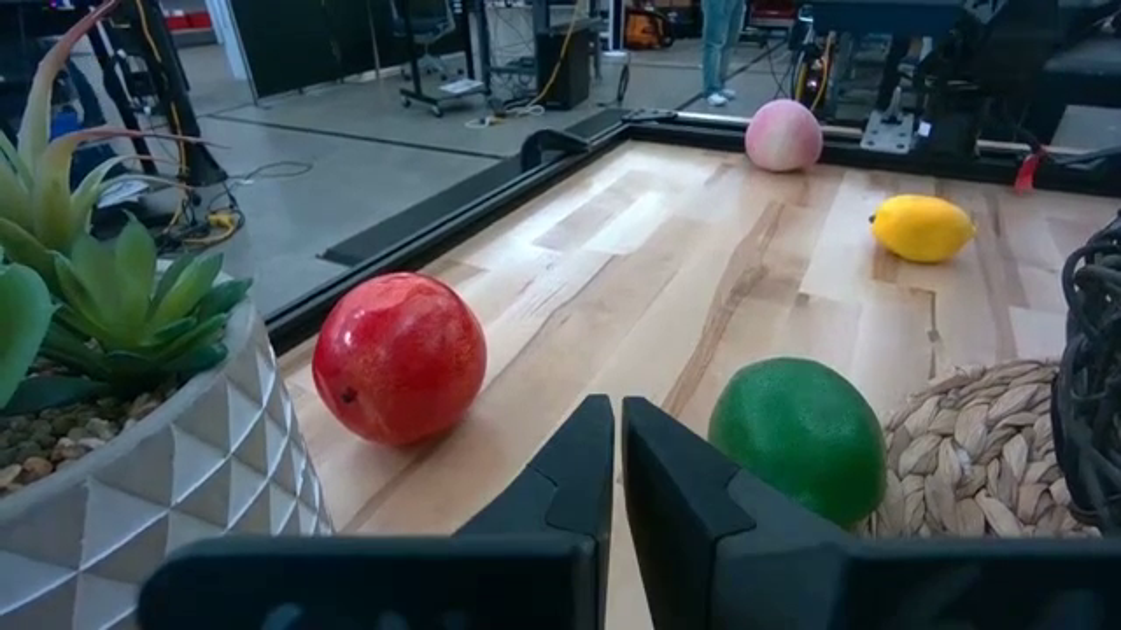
Question: If the image is cropped to the columns between its right edge and the red apple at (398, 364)'s center, is the green lime's center inside the crop?
Answer: Yes

Question: Suppose the green lime gets bumped leftward in the photo. Does that move it toward the centre?
Answer: Yes

